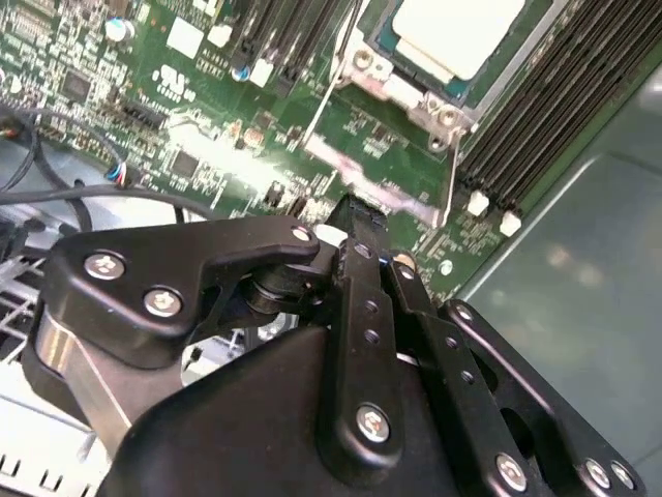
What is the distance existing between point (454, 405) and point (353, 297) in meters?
0.031

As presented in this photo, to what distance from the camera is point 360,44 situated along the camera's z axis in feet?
0.582

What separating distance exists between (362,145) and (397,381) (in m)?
0.145

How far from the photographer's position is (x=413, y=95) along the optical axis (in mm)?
185

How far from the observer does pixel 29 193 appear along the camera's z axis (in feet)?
0.634

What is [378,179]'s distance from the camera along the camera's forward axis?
0.208m

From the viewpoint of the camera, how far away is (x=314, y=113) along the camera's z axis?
0.194 m

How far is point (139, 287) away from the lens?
71 mm

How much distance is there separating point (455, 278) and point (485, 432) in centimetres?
16.6

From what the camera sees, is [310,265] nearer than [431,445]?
No

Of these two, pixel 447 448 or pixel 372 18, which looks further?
pixel 372 18

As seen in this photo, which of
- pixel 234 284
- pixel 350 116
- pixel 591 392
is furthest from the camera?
pixel 350 116

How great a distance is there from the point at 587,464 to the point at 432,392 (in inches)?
1.35

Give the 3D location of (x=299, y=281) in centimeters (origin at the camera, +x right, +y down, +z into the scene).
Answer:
(-0.8, 1.0, 11.5)

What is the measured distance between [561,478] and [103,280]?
0.319 feet

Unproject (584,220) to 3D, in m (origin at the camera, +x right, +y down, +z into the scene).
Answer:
(0.114, -0.011, 0.181)

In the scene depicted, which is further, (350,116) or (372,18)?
(350,116)

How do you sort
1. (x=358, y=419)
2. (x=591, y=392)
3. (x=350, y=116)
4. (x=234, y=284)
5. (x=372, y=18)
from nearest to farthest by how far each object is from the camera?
1. (x=358, y=419)
2. (x=234, y=284)
3. (x=591, y=392)
4. (x=372, y=18)
5. (x=350, y=116)

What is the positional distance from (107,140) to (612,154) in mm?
232

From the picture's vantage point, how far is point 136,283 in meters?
0.072

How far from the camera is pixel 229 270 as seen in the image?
9.5cm

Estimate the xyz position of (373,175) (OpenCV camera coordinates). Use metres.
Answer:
(0.022, -0.035, 0.207)

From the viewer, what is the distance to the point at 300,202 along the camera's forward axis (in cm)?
20.0
